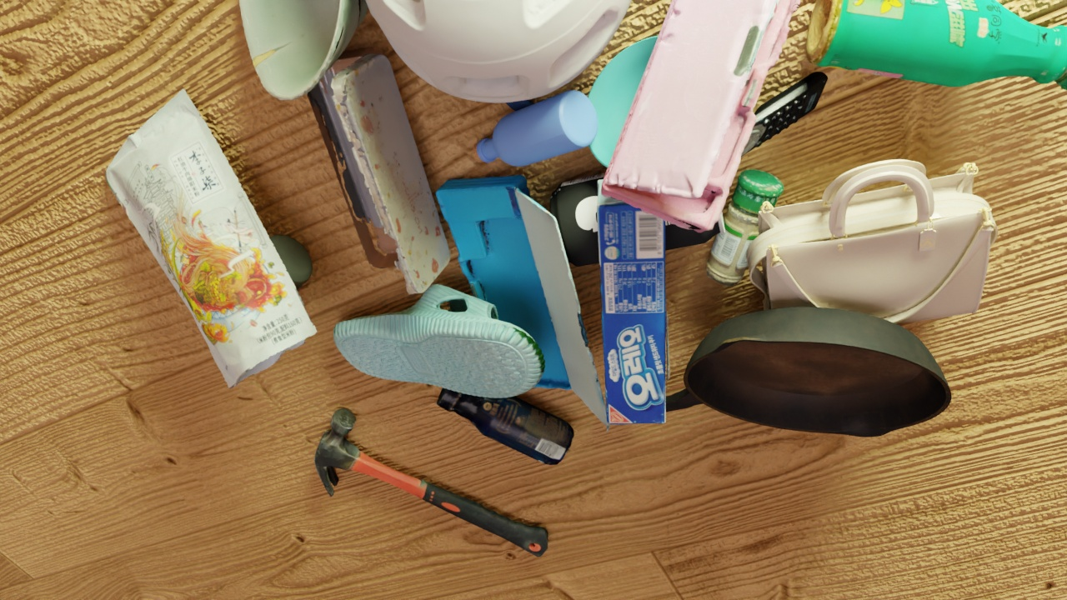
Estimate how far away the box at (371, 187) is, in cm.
71.9
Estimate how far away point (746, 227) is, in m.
0.692
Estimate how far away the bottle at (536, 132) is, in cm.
67.4
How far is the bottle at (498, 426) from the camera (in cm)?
88.3
